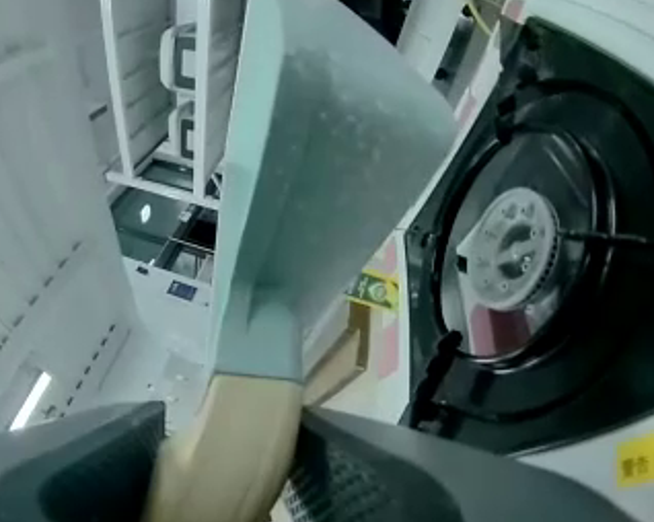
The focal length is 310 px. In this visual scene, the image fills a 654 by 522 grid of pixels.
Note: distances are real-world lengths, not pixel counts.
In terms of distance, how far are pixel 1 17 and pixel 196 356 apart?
4351 mm

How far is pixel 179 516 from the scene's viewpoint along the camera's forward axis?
6.1 cm

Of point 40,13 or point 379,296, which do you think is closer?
point 379,296

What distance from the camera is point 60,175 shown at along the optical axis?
1.98 m

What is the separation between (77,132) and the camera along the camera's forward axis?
183.4 cm

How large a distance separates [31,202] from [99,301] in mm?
1994

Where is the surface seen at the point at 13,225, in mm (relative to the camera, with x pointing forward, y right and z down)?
(1569, -2322, -283)

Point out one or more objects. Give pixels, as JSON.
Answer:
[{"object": "bare burner", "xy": [531, 241]}, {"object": "pan", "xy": [323, 144]}]

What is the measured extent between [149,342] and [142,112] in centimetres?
375.5

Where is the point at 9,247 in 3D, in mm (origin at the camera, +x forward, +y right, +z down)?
(1572, -2376, -102)

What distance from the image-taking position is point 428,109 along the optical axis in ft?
0.23

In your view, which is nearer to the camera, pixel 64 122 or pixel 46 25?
pixel 46 25

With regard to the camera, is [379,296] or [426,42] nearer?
[379,296]

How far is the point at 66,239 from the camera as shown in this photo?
2309mm

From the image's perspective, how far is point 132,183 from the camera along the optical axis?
149.0cm

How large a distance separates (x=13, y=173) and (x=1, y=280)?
2.869 ft

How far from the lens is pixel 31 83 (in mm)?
1351

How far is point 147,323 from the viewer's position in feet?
13.77
